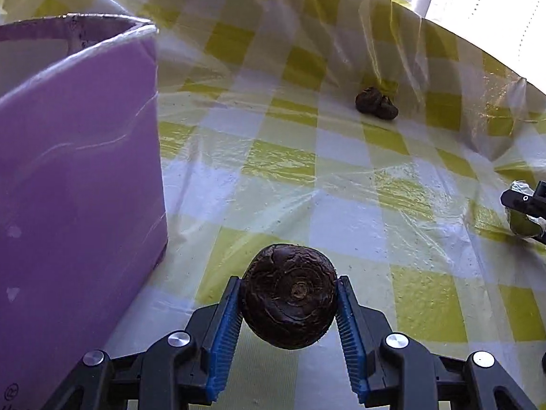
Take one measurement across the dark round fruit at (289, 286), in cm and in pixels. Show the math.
Physical span ≈ 4.3 cm
Opposite edges: (285, 349), (293, 244)
Span in pixels = sqrt((293 - 285)^2 + (349 - 244)^2) = 105 px
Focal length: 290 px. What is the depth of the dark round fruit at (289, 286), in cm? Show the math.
Distance = focal length * physical span / span in pixels = 290 * 4.3 / 105 = 11.9 cm
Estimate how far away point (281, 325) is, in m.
0.104
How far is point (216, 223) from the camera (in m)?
0.179
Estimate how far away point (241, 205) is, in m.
0.195
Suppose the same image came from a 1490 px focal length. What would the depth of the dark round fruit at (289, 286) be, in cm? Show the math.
Distance = focal length * physical span / span in pixels = 1490 * 4.3 / 105 = 61.0 cm
